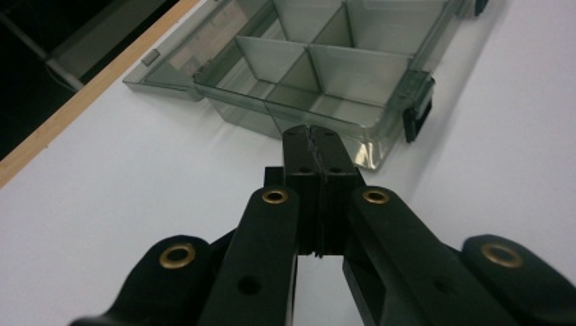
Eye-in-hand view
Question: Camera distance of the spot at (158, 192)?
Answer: Roughly 20.9 centimeters.

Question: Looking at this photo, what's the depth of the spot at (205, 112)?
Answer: 24.4 centimeters, roughly.

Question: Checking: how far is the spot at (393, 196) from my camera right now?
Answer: The camera is 7.7 centimeters from the spot at (393, 196).

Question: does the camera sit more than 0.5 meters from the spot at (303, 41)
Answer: no

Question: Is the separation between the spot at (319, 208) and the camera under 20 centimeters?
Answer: yes

